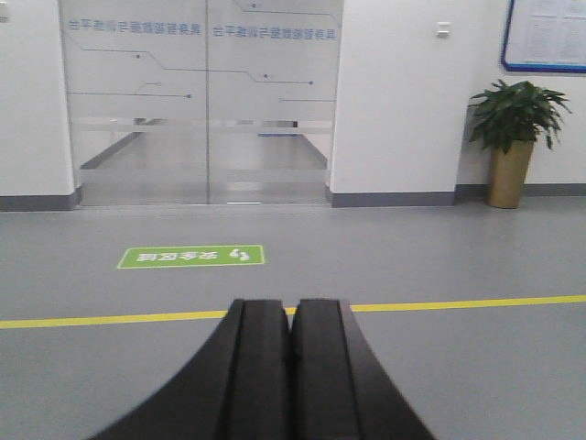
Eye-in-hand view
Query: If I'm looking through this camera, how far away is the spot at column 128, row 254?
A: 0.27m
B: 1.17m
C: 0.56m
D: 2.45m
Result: D
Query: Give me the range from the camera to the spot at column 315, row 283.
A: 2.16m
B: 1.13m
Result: A
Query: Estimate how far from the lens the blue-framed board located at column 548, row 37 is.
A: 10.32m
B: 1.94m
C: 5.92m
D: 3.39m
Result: D
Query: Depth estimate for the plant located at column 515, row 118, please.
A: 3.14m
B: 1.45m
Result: A
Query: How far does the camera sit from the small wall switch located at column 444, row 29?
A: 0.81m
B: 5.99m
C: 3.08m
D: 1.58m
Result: C
